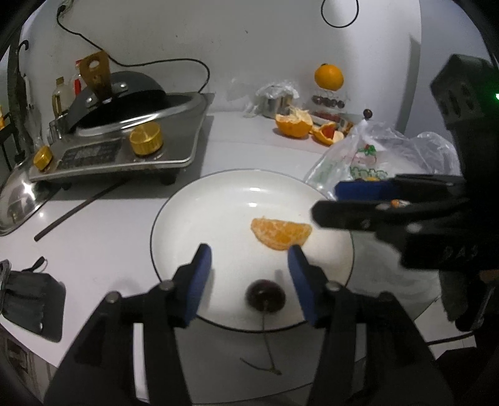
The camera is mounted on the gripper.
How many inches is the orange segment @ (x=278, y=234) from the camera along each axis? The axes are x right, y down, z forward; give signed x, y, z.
1.0, 1.2, 6.5
